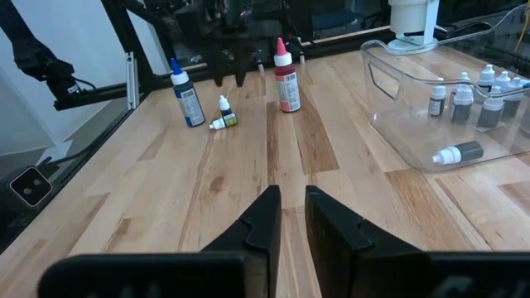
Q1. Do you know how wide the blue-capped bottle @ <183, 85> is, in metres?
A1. 0.034 m

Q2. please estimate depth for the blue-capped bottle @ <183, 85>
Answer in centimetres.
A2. 45.4 cm

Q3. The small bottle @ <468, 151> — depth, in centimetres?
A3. 27.6 cm

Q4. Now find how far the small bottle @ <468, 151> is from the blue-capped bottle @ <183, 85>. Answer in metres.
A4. 0.409 m

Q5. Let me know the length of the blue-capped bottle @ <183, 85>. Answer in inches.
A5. 4.7 in

